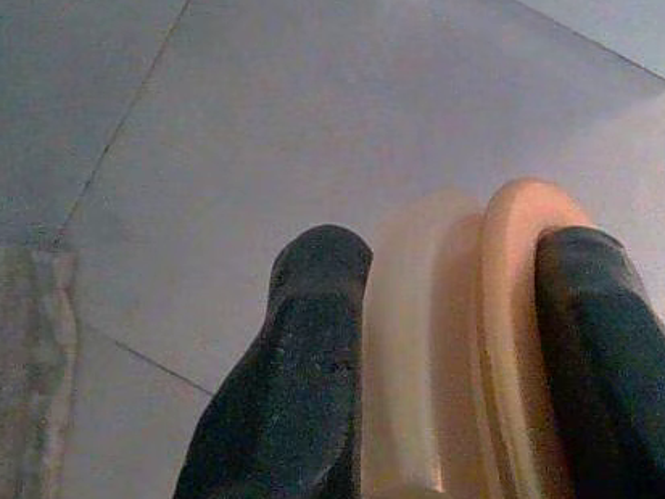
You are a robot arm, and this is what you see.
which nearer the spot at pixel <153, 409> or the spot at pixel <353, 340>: The spot at pixel <353, 340>
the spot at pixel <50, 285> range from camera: 69.2 cm
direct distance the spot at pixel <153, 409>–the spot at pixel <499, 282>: 65.5 cm
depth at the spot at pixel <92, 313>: 68.9 cm
